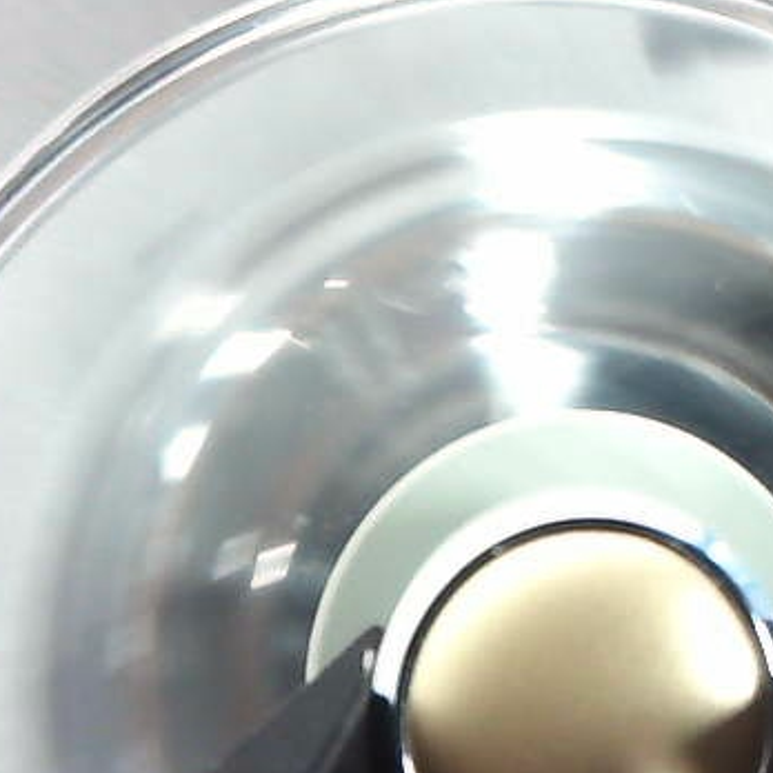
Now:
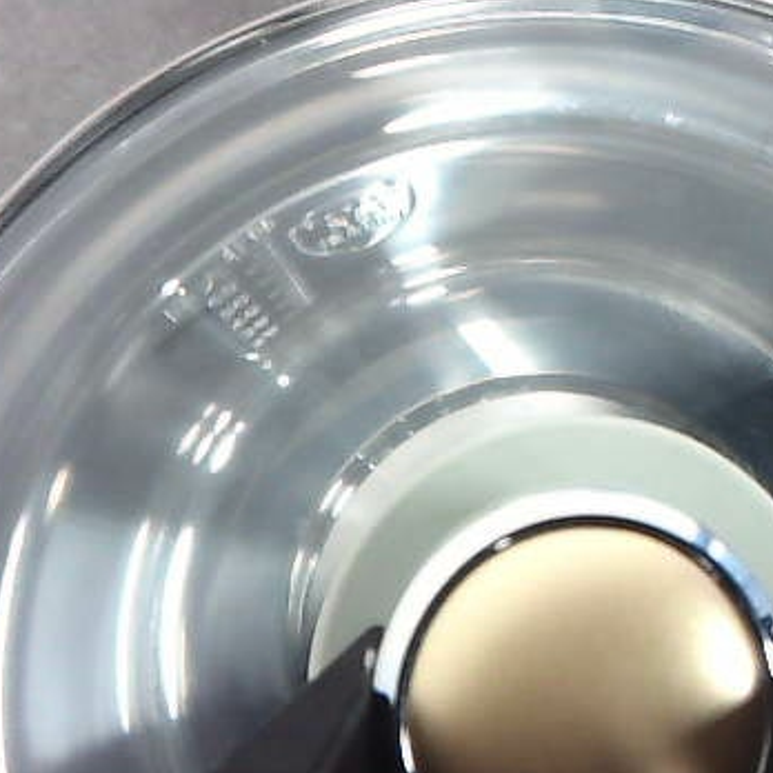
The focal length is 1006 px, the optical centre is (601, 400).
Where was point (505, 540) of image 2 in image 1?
moved
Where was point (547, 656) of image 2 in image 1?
moved
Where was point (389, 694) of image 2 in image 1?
moved
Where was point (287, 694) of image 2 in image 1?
hidden
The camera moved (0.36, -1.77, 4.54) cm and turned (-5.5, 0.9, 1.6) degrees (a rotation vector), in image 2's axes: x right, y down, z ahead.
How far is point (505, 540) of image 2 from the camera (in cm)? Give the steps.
Match in image 1: it moved, so can't triangulate
Depth by eye ≈ 11.3 cm
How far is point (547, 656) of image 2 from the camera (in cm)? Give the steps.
Match in image 1: it moved, so can't triangulate
Depth by eye ≈ 11.0 cm
